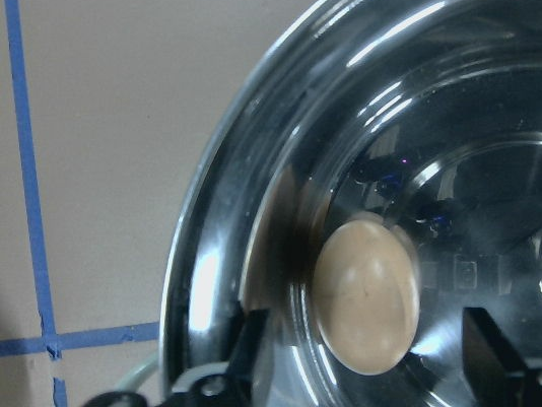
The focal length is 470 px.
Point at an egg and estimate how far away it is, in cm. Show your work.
Pixel: (363, 285)
Edge pixels: (364, 220), (364, 374)
Span in pixels = 374 - 220 = 154 px
Actual span ≈ 6.2 cm
Depth = focal length · actual span / span in pixels = 470 · 6.2 / 154 = 18.9 cm
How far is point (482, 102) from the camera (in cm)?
20.7
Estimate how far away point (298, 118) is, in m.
0.16
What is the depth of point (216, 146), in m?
0.15
